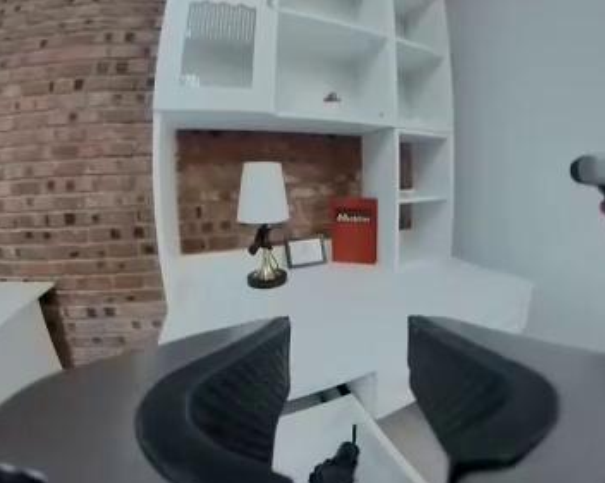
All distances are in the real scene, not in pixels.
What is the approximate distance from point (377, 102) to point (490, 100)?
654mm

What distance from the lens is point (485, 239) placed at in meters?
1.092

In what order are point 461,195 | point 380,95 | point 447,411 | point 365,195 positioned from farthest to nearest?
1. point 461,195
2. point 365,195
3. point 380,95
4. point 447,411

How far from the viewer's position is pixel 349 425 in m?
0.525

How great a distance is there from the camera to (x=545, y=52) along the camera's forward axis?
58.4cm

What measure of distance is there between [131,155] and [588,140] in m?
1.671

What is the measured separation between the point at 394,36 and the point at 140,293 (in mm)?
1316

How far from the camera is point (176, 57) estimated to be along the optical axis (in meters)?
0.519

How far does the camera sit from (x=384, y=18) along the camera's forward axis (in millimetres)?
664

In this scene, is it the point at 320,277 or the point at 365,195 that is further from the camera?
the point at 365,195

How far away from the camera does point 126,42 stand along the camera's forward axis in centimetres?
70.7

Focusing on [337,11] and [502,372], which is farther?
[337,11]

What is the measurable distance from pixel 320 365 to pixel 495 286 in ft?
1.956

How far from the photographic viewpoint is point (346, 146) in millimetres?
1039

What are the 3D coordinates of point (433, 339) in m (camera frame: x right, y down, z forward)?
(0.048, 0.039, 0.091)

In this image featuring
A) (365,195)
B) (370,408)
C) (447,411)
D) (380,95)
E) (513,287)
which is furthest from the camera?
(365,195)

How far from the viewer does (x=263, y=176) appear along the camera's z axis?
740 mm

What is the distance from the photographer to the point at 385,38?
0.677 metres

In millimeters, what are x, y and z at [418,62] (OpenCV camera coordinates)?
(462, -728, 829)

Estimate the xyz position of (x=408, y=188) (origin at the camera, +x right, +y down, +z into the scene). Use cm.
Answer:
(51.1, -25.0, 116.8)

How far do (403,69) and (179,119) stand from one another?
36.55 inches

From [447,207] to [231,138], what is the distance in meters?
0.876

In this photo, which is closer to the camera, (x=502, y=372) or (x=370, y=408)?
(x=502, y=372)
